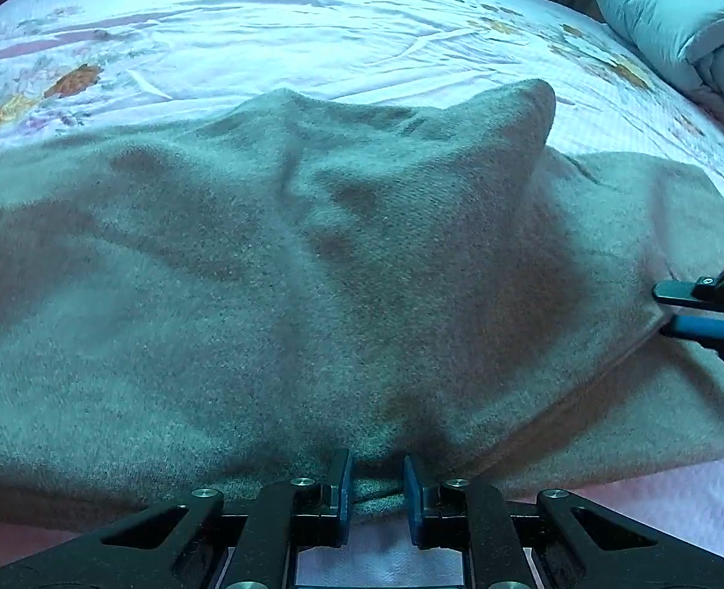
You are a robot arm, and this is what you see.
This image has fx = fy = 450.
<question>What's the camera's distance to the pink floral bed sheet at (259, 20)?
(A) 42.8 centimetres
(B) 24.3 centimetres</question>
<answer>(A)</answer>
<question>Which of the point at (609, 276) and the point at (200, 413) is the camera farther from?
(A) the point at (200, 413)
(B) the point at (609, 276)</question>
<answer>(B)</answer>
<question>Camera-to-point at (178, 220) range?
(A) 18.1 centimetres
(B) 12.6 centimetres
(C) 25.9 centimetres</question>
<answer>(A)</answer>
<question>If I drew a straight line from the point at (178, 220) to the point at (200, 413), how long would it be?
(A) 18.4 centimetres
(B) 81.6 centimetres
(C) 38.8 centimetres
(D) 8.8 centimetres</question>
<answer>(D)</answer>
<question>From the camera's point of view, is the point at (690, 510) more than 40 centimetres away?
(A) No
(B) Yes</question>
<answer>(A)</answer>
